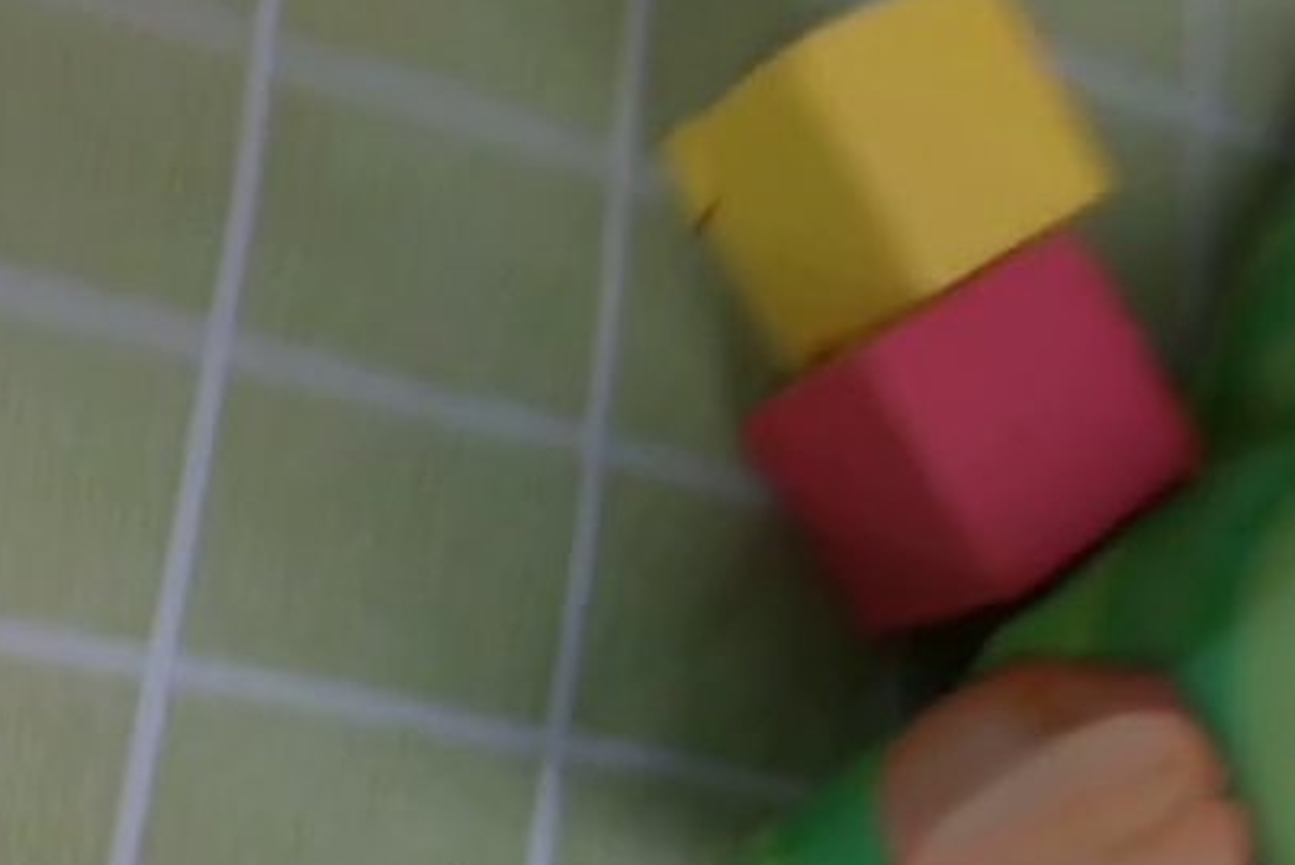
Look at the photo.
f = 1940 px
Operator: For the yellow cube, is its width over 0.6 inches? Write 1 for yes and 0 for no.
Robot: 1
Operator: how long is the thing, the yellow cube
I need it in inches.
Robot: Roughly 1.9 inches.
